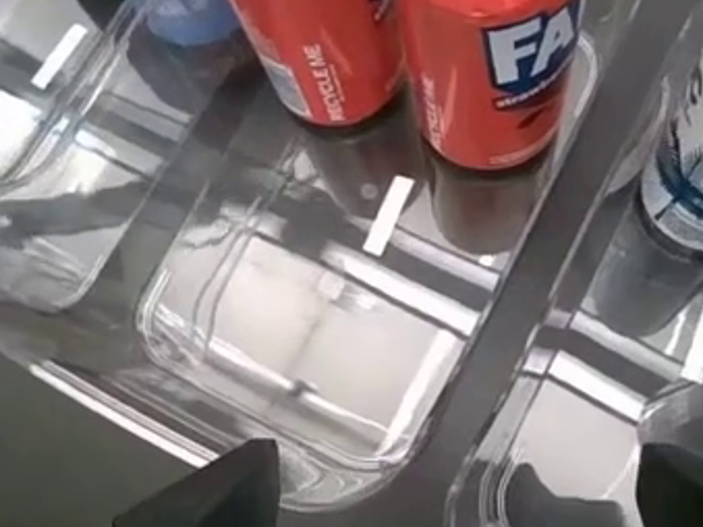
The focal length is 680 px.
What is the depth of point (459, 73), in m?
0.23
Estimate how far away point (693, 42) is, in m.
0.31
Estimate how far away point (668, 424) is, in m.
0.28
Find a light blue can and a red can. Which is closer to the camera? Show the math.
Light blue can: at (193, 19), depth ≈ 31.2 cm
Red can: at (488, 17), depth ≈ 20.2 cm
Comparison: 20.2 < 31.2
Answer: red can
